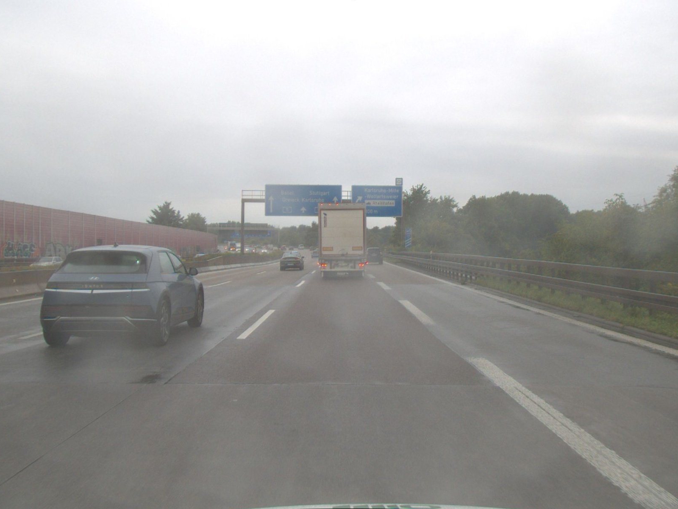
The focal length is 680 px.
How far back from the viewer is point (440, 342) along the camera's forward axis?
39.4 feet

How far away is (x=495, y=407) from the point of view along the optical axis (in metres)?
6.92

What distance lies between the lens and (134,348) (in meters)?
9.36

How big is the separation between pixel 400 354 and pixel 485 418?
389cm

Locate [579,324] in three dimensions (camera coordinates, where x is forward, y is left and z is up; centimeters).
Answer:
(1488, -526, -146)

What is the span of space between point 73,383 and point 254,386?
8.79ft

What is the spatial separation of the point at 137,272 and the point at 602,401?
613 cm

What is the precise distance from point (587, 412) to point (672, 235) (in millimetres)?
17818

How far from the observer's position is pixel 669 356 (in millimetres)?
10196

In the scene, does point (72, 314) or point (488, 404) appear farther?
point (72, 314)

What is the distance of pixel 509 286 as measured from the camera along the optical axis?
25011 mm

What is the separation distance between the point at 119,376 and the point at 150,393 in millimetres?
1266

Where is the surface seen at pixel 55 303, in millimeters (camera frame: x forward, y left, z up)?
(9061, 3725, -607)

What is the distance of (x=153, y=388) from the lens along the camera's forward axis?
25.3 feet

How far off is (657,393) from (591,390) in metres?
0.72

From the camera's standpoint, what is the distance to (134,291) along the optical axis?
969 centimetres

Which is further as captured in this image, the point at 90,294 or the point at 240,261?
the point at 240,261

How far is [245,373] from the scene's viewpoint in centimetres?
886

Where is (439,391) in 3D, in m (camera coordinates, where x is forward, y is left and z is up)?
(7.66, -1.13, -1.46)

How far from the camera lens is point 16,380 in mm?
8986

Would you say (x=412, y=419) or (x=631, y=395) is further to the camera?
(x=631, y=395)

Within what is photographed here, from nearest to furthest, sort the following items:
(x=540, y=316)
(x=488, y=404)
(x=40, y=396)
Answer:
1. (x=488, y=404)
2. (x=40, y=396)
3. (x=540, y=316)

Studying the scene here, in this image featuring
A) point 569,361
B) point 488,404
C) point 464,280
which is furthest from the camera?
point 464,280
